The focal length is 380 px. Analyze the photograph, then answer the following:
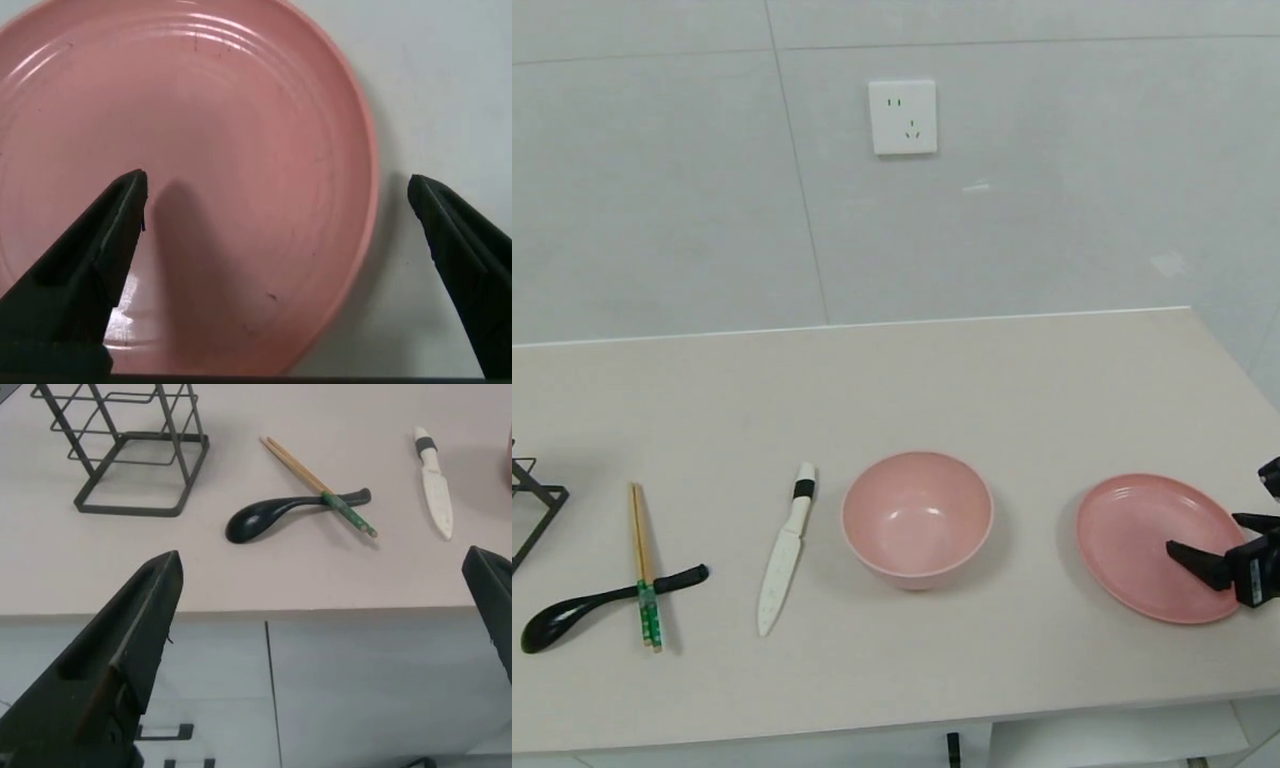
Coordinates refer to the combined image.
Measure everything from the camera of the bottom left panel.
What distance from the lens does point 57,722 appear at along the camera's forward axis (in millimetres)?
72

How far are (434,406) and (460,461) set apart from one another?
0.510 ft

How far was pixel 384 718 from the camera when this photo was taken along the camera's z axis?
0.59 metres

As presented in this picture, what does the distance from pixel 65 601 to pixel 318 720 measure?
1.376ft

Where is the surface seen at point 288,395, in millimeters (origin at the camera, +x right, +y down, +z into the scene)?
(51, -276, 577)

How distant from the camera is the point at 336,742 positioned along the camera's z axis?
2.292 feet

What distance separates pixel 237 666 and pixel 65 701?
0.36 meters

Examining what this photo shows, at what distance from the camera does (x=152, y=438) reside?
0.50 meters

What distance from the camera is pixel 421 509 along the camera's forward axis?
38.4cm

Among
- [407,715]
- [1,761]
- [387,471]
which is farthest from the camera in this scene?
[407,715]

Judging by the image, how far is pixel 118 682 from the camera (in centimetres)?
8.5

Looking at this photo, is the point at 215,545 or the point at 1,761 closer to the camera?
the point at 1,761

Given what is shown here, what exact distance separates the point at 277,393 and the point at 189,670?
43.0cm

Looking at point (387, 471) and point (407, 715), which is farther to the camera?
point (407, 715)

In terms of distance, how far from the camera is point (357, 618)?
31.3 cm

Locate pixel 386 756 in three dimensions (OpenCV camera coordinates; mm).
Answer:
(297, 415, 829)

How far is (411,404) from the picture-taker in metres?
0.55
